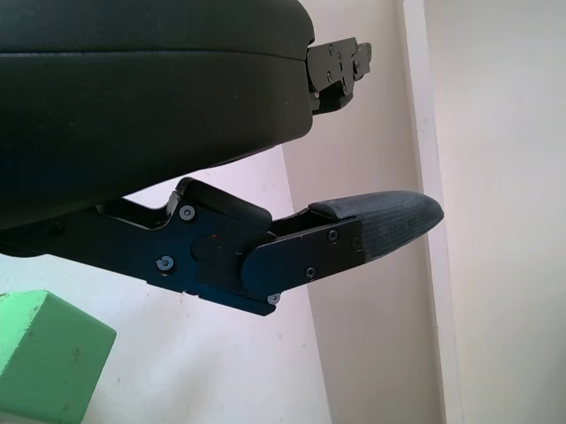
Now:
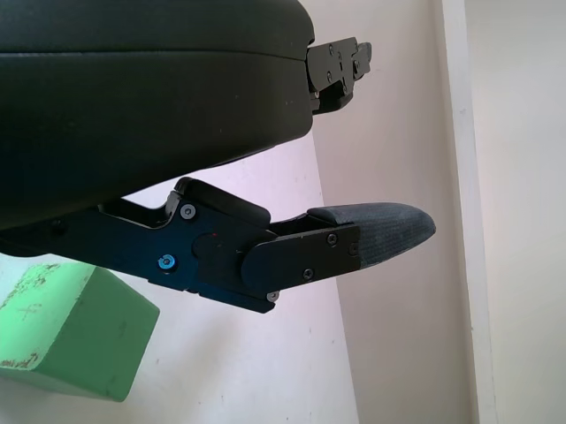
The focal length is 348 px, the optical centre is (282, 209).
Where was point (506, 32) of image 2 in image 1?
[463, 46]
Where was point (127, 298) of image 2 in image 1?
[82, 323]
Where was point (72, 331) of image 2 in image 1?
[20, 363]
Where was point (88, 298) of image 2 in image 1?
[39, 328]
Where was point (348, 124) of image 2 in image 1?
[315, 132]
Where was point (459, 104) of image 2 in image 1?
[420, 115]
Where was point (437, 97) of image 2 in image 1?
[400, 107]
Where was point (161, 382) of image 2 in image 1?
[124, 400]
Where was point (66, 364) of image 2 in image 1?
[13, 397]
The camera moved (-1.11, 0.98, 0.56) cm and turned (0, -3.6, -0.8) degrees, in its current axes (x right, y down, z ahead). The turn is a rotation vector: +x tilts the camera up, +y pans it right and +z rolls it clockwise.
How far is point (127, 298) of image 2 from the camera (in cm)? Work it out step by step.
Match in image 1: (82, 323)
Lens distortion: small
Corrected for the turn = (82, 323) rotated by (0, 3.6, 0.8) degrees = (109, 317)
Disparity in y = 317 - 298 = 19 px
Pixels from centre = 317 - 209 = 108 px
Depth = (focal length × move down - pixels from centre × move ahead) / disparity = (348 × 0.98 - 108 × 0.56) / 19 = (341.04 - 60.48) / 19 = 280.56 / 19 = 14.8 cm
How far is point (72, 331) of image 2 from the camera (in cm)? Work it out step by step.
Match in image 1: (20, 363)
Lens distortion: small
Corrected for the turn = (20, 363) rotated by (0, 3.6, 0.8) degrees = (51, 353)
Disparity in y = 353 - 331 = 22 px
Pixels from centre = 353 - 209 = 144 px
Depth = (focal length × move down - pixels from centre × move ahead) / disparity = (348 × 0.98 - 144 × 0.56) / 22 = (341.04 - 80.64) / 22 = 260.4 / 22 = 11.8 cm
